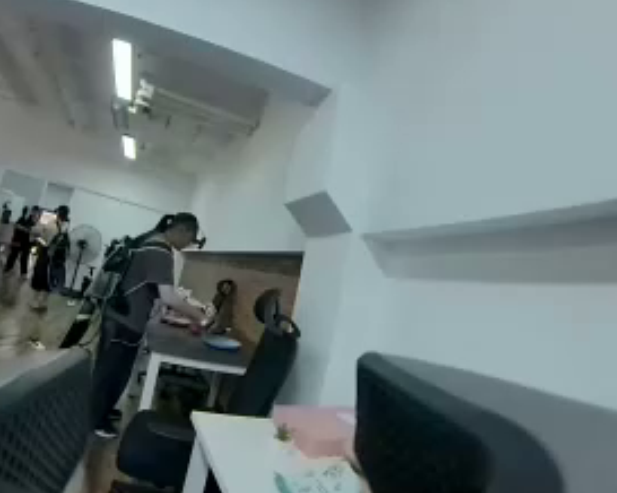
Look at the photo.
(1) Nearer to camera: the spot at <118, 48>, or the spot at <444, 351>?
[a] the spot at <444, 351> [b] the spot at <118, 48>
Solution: a
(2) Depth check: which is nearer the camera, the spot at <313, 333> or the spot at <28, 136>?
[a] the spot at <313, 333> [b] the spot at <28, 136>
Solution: a
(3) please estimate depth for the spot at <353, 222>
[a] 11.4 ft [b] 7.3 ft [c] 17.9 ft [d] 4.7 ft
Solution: d
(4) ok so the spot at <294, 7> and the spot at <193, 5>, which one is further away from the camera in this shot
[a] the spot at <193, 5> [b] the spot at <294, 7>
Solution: b
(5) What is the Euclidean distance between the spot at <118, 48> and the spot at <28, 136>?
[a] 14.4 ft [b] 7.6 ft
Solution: b
